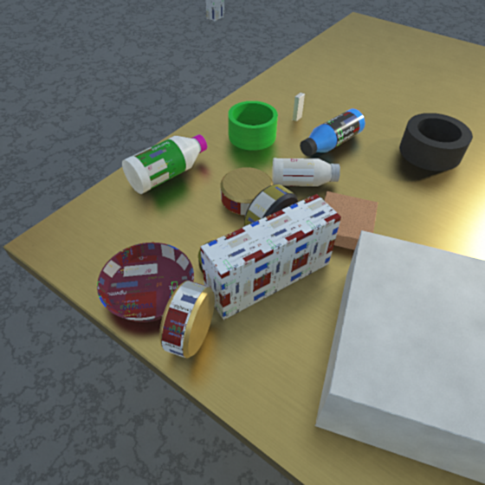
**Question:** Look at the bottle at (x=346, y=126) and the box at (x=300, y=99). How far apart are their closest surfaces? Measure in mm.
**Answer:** 71 millimeters

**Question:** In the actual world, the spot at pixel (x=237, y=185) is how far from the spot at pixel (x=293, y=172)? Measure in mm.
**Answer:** 95 millimeters

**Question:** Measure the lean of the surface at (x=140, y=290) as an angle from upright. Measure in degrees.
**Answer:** 90 deg

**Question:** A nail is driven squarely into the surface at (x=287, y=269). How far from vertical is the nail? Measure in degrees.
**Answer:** 90 deg

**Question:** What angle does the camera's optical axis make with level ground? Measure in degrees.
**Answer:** 49 deg

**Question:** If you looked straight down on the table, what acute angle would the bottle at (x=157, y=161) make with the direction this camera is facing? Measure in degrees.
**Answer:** 47 deg

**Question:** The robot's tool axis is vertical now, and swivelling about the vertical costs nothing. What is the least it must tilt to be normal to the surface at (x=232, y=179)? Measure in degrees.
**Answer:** 0 deg

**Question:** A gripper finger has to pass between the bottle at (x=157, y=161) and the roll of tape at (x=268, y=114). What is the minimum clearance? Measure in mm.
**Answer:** 65 millimeters

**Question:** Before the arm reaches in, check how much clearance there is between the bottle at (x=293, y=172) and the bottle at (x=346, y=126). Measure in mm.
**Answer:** 31 millimeters

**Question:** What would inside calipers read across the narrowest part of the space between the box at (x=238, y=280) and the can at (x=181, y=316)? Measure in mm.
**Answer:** 4 millimeters

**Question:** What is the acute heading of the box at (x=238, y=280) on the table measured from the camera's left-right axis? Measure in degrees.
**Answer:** 32 deg

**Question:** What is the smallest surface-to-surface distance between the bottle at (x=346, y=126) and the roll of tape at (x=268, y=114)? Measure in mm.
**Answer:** 58 millimeters

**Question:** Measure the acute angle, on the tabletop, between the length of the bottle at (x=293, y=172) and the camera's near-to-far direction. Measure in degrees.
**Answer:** 90 deg

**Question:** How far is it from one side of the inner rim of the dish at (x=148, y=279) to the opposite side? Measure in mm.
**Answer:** 122 millimeters

